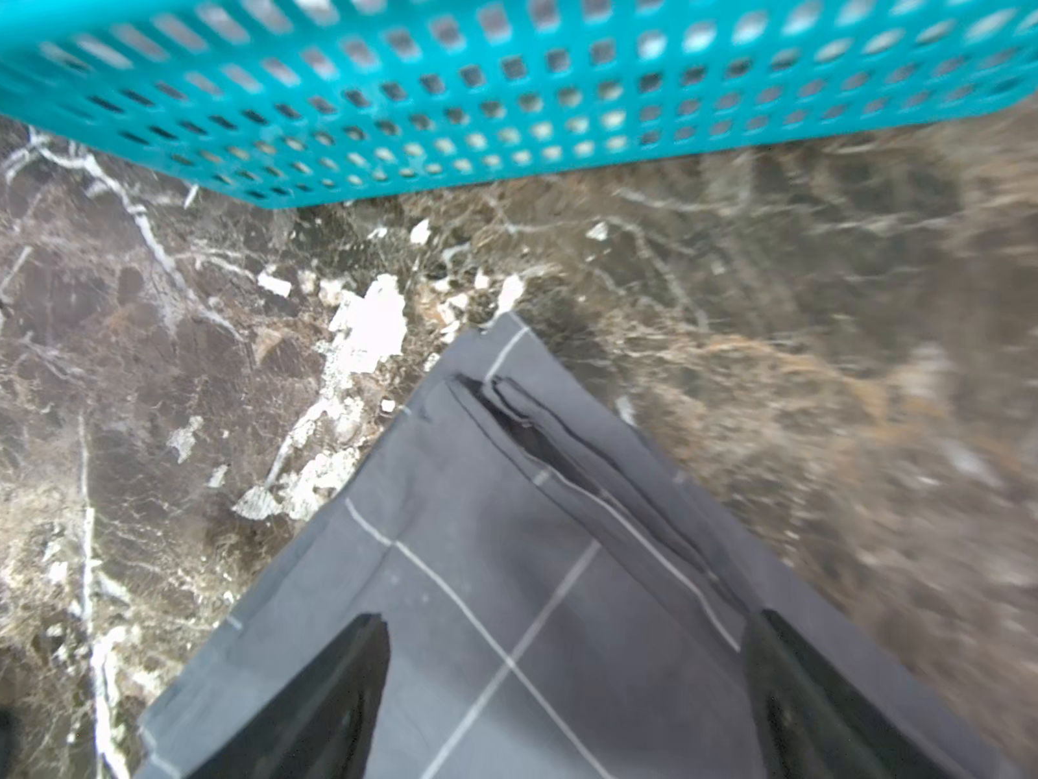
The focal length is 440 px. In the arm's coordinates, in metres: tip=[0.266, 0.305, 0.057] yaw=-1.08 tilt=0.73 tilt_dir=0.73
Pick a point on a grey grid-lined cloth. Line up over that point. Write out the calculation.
Grey grid-lined cloth: pixel (558, 574)
Spot straight below the gripper: (590, 600)
Offset right in the picture ~ -0.011 m
Offset up in the picture ~ 0.007 m
Picture right, in the arm's axes = (cos(yaw), sin(yaw)) = (cos(-1.08), sin(-1.08)) = (0.471, -0.882)
Picture up, in the arm's axes = (-sin(yaw), cos(yaw)) = (0.882, 0.471)
Move = offset right * picture right + offset up * picture up = -0.011 * (0.471, -0.882) + 0.007 * (0.882, 0.471) = (0.001, 0.013) m
Target = tip + move = (0.266, 0.305) + (0.001, 0.013) = (0.267, 0.318) m
Distance to move = sqrt(0.001**2 + 0.013**2) = 0.013 m
Lined up before moving (within 0.02 m)? 0.013 < 0.02, so yes
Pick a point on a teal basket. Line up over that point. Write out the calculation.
Teal basket: pixel (281, 101)
Spot straight below the gripper: (590, 600)
Offset right in the picture ~ -0.072 m
Offset up in the picture ~ 0.124 m
Picture right, in the arm's axes = (cos(yaw), sin(yaw)) = (cos(-1.08), sin(-1.08)) = (0.471, -0.882)
Picture up, in the arm's axes = (-sin(yaw), cos(yaw)) = (0.882, 0.471)
Move = offset right * picture right + offset up * picture up = -0.072 * (0.471, -0.882) + 0.124 * (0.882, 0.471) = (0.075, 0.122) m
Target = tip + move = (0.266, 0.305) + (0.075, 0.122) = (0.341, 0.427) m
Distance to move = sqrt(0.075**2 + 0.122**2) = 0.143 m
Lined up before moving (within 0.02 m)? 0.143 >= 0.02, so no
